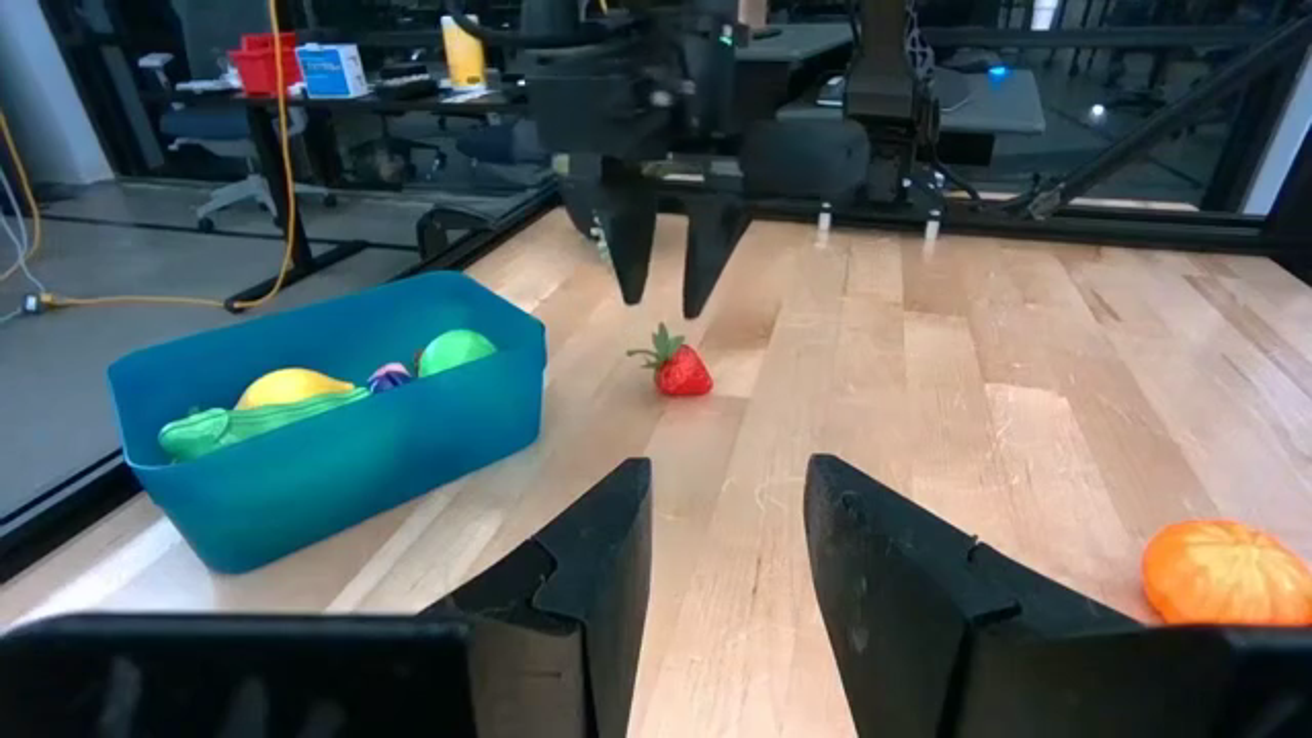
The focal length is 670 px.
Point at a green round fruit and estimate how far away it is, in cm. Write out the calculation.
Location: (466, 341)
Edge pixels: (418, 360), (484, 337)
Size in pixels = sqrt((484 - 418)**2 + (360 - 337)**2) = 70 px
Actual size ~ 3.8 cm
Depth = focal length * actual size / size in pixels = 670 * 3.8 / 70 = 36.4 cm
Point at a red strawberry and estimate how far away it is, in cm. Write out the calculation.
Location: (677, 361)
Edge pixels: (654, 345), (697, 394)
Size in pixels = sqrt((697 - 654)**2 + (394 - 345)**2) = 65 px
Actual size ~ 4.2 cm
Depth = focal length * actual size / size in pixels = 670 * 4.2 / 65 = 43.3 cm
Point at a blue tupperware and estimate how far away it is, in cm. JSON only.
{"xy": [283, 488], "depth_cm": 28.2}
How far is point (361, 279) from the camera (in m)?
2.729
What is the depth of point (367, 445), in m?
0.297
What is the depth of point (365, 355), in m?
0.401
